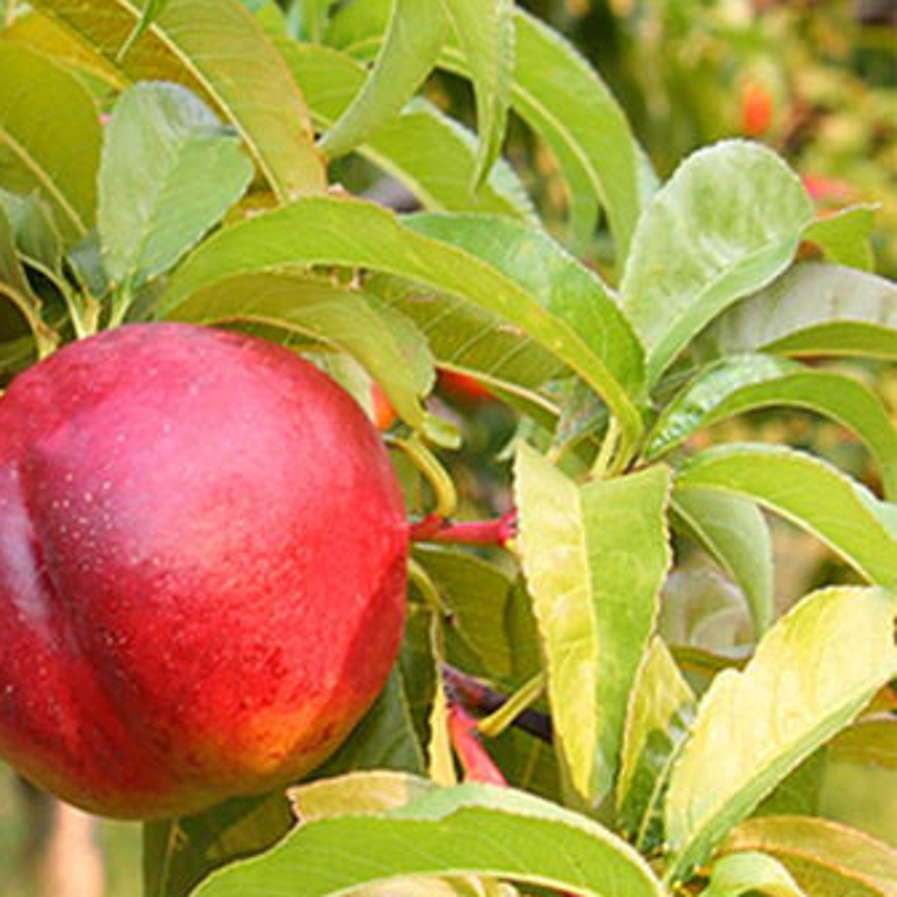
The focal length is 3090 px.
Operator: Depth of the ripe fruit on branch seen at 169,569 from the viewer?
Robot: 0.438 m.
